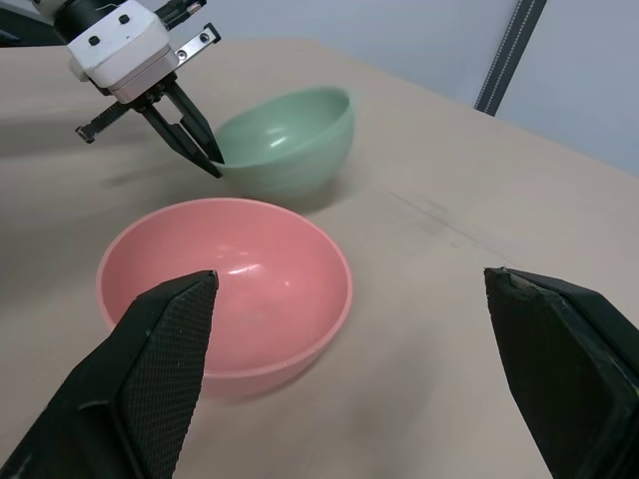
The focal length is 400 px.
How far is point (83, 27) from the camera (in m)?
0.241
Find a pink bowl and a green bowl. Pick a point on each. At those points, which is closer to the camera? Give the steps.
Pink bowl: pixel (283, 301), depth ≈ 26.9 cm
Green bowl: pixel (258, 140), depth ≈ 38.3 cm
Comparison: 26.9 < 38.3
Closer to the camera: pink bowl
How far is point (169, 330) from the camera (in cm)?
7.2
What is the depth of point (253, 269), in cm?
27.6
